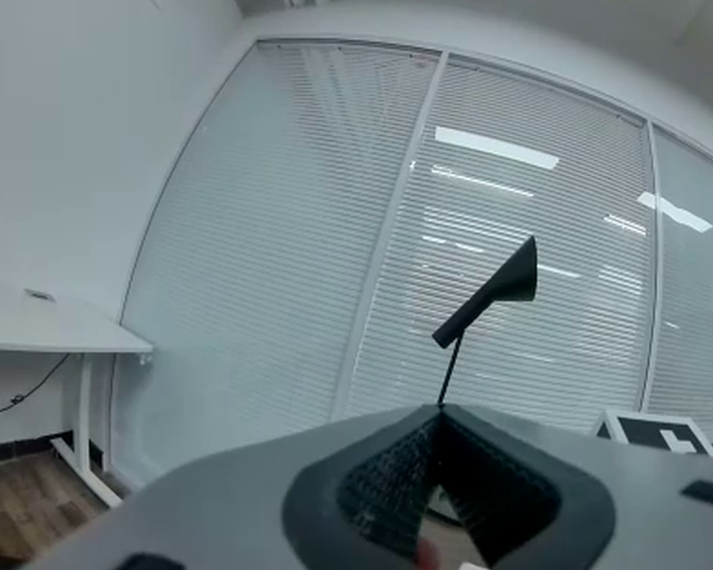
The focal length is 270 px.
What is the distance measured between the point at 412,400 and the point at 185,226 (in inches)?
43.28

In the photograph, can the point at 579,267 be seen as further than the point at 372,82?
No

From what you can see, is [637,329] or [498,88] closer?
[637,329]

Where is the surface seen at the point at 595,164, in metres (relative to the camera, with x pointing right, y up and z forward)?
(0.928, 0.500, 0.760)

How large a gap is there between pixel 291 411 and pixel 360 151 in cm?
94.8

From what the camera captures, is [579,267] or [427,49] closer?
[579,267]

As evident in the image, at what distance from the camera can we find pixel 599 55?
31.62 inches

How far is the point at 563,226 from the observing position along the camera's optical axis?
0.767m

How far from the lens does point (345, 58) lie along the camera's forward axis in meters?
1.087

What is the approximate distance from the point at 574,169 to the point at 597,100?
47.8 centimetres

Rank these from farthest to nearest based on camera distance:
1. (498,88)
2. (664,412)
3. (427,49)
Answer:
1. (427,49)
2. (498,88)
3. (664,412)

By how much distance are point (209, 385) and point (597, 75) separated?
2.216 m

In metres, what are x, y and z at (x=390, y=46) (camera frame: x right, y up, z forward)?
(0.091, 1.120, 1.042)

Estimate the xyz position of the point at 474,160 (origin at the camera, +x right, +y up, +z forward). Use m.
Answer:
(0.412, 0.464, 0.880)

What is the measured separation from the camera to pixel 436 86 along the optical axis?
956 mm

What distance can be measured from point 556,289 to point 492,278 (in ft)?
1.405

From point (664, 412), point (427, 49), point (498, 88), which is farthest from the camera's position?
point (427, 49)

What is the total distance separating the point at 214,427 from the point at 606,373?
142.6 centimetres

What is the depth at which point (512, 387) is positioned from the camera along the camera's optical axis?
2.423 ft

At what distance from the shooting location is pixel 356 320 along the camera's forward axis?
888 millimetres

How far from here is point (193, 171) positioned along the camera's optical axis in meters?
1.146

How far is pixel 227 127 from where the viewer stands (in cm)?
114.8

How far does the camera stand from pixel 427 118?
37.20 inches
